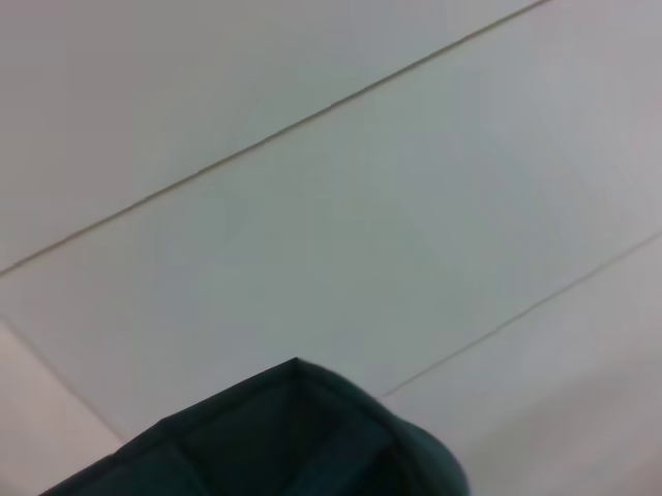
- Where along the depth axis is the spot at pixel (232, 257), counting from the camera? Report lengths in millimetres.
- Around 502 millimetres.
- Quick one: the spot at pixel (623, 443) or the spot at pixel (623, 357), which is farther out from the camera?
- The spot at pixel (623, 443).
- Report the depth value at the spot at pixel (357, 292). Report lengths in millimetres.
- Around 592 millimetres.
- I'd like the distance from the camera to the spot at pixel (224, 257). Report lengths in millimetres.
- Around 499 millimetres.
